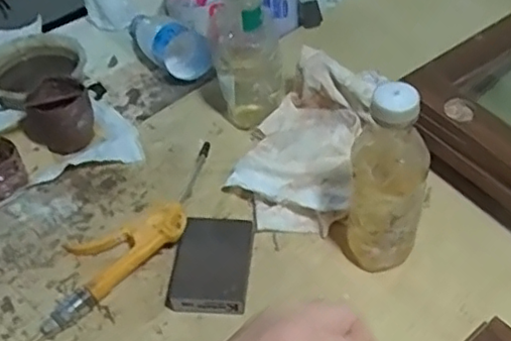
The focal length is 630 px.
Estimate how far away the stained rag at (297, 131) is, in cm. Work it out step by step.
Endpoints: (342, 65), (260, 230)
Physical size ≈ 20.5 cm
Apparent size = √((342 − 260)² + (230 − 65)²) = 184 px
Distance from the camera = focal length × physical size ÷ apparent size = 630 × 20.5 ÷ 184 = 70.2 cm
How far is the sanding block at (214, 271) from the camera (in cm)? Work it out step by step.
Endpoints: (210, 217), (210, 313)
Physical size ≈ 9.5 cm
Apparent size = 313 − 217 = 96 px
Distance from the camera = focal length × physical size ÷ apparent size = 630 × 9.5 ÷ 96 = 62.3 cm
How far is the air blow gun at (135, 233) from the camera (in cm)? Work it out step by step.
Endpoints: (209, 142), (44, 336)
Physical size ≈ 26.2 cm
Apparent size = √((209 − 44)² + (336 − 142)²) = 255 px
Distance from the camera = focal length × physical size ÷ apparent size = 630 × 26.2 ÷ 255 = 64.7 cm
